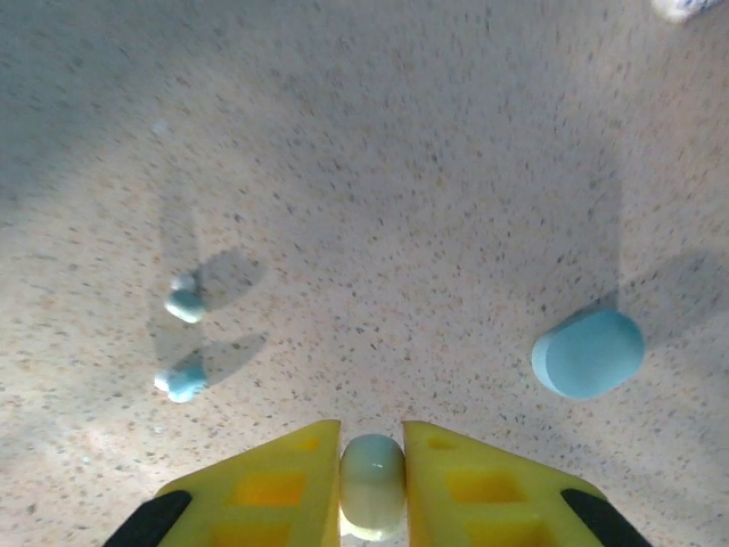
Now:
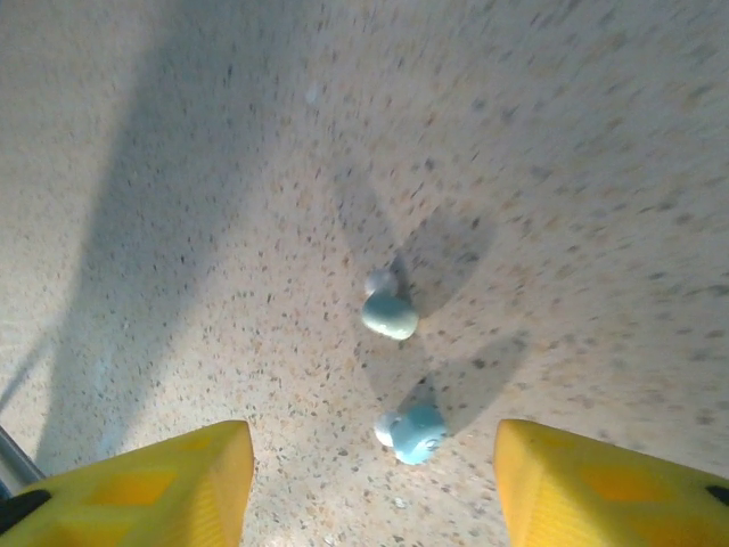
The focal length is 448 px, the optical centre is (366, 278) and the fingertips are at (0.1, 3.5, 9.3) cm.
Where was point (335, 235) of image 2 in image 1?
[153, 238]
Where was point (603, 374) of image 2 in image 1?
[301, 361]
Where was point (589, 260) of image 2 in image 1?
[309, 302]
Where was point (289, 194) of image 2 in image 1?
[117, 192]
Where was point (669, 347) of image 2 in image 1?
[333, 352]
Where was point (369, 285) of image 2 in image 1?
[177, 283]
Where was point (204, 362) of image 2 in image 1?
out of view
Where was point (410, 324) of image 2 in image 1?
[198, 314]
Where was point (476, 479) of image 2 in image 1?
[217, 414]
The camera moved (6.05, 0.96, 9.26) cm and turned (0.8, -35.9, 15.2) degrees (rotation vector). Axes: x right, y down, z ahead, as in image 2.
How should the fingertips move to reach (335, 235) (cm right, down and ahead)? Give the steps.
Same point in image 1: (153, 238)
Lens distortion: small
Without the rotation = (153, 238) rotated by (-0.8, 35.9, -15.2) degrees = (444, 264)
Parallax in x = 444 - 335 = 109 px
Pixels from centre = 444 - 366 = 78 px
Depth = (focal length × move right - pixels from centre × move ahead) / parallax = (448 × 6.05 - 78 × 9.26) / 109 = (2710.4 - 722.28) / 109 = 1988.12 / 109 = 18.2 cm
Right of the camera = (x - centre x) × depth / focal length = (335 - 366) × 18.2 / 448 = -1.3 cm
Down from the camera = (y - centre y) × depth / focal length = (235 - 278) × 18.2 / 448 = -1.7 cm
Offset = (right, down, depth) - fingertips = (-1.3, -1.7, 18.2) - (0.1, 3.5, 9.3) = (-1.4, -5.2, 8.9) cm
If I closed now, would that point be between the fingertips? no
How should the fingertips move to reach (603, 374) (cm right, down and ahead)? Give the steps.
Same point in image 1: (301, 361)
Lens distortion: small, but there's too little parallax to triangulate reliably
Depth ≈ 13.1 cm
Right of the camera = (x - centre x) × depth / focal length = (603 - 366) × 13.1 / 448 = 6.9 cm
Down from the camera = (y - centre y) × depth / focal length = (374 - 278) × 13.1 / 448 = 2.8 cm
Offset = (right, down, depth) - fingertips = (6.9, 2.8, 13.1) - (0.1, 3.5, 9.3) = (6.8, -0.7, 3.8) cm
If I closed now, would that point be between the fingertips? no
